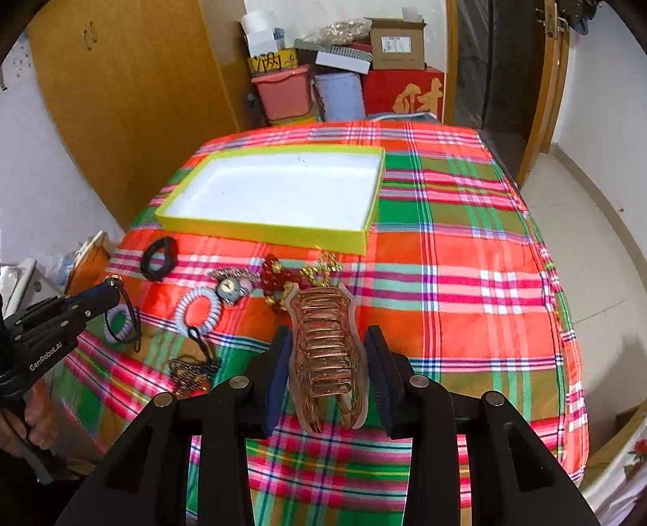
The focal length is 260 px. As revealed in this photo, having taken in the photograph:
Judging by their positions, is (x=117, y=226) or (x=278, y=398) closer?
(x=278, y=398)

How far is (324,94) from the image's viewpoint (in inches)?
35.77

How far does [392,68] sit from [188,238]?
3.582 feet

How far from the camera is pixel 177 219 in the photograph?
275 mm

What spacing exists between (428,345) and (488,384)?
2.34 inches

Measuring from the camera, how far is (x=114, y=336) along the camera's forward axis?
21.2 cm

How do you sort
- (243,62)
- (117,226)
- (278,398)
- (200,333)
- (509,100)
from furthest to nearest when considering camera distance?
(509,100), (117,226), (243,62), (200,333), (278,398)

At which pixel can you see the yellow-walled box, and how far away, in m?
(260, 229), 0.246 m

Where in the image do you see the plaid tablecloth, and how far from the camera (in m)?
(474, 237), 0.230 m

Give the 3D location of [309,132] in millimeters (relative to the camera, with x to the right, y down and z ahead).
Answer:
(-26, -236, 424)

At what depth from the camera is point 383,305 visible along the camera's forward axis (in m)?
0.205

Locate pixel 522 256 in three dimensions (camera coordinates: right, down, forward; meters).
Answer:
(0.203, -0.008, 0.206)

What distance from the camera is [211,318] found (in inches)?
8.32

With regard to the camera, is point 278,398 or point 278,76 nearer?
point 278,398

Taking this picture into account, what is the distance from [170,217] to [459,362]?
1.121 feet

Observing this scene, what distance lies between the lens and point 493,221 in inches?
9.39

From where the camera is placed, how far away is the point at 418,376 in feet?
0.244

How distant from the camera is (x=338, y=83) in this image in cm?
84.9

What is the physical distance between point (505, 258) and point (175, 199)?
419 mm
